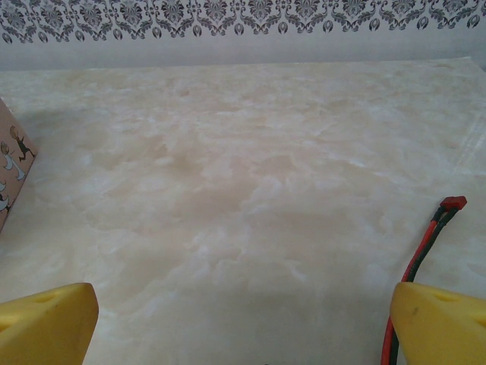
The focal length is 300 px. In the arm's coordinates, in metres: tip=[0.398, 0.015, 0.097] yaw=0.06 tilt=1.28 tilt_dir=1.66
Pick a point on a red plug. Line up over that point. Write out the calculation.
Red plug: at (451, 201)
Where the gripper would land: below the image
Offset right in the image ≈ 0.145 m
Offset up in the image ≈ 0.105 m
Image right, in the arm's axes = (cos(yaw), sin(yaw)) = (cos(0.06), sin(0.06)) = (0.998, 0.060)
Image up, in the arm's axes = (-sin(yaw), cos(yaw)) = (-0.060, 0.998)
Move = offset right × image right + offset up × image up = 0.145 × (0.998, 0.060) + 0.105 × (-0.060, 0.998) = (0.138, 0.113) m
Goal = tip + move = (0.398, 0.015) + (0.138, 0.113) = (0.536, 0.128) m
Distance to move = √(0.138² + 0.113²) = 0.178 m
Lined up to begin with (within 0.02 m)? 0.178 ≥ 0.02, so no
